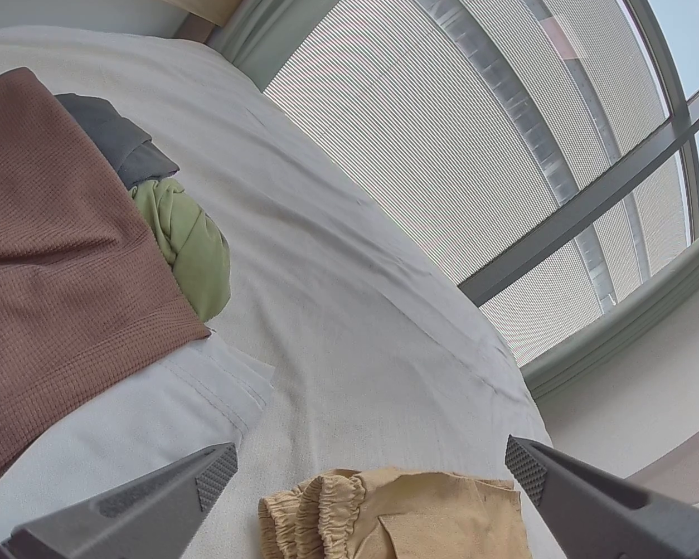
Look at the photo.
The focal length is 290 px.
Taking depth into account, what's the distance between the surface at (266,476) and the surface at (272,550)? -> 5.3 centimetres.
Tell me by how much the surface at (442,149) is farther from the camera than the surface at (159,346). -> 97.8 centimetres.
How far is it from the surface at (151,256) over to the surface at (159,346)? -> 6.6 centimetres.
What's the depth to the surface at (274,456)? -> 19.3 centimetres.
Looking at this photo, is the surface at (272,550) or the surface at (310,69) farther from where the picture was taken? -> The surface at (310,69).
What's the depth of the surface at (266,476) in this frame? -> 17.7 centimetres.
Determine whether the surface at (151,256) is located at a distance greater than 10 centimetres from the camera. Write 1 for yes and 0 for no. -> 1
